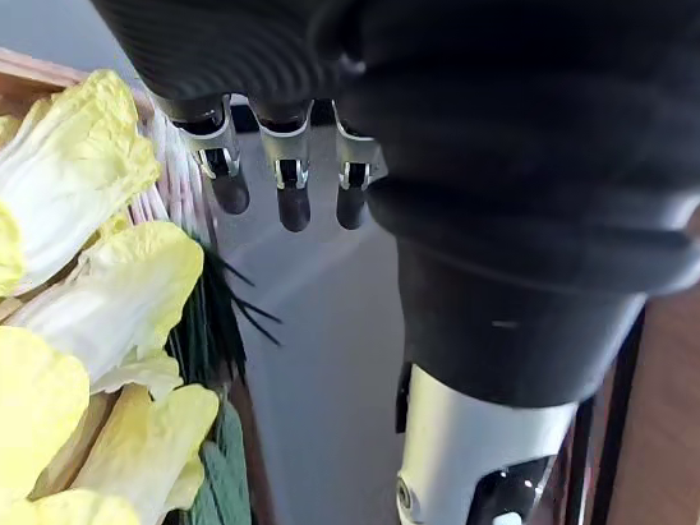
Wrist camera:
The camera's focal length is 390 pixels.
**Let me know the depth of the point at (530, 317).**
6.7 centimeters.

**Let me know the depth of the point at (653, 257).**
6.5 centimeters.

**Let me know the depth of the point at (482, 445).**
8.9 centimeters.

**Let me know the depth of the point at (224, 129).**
14.8 centimeters.

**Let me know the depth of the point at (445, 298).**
7.2 centimeters.

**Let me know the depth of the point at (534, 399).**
8.0 centimeters.

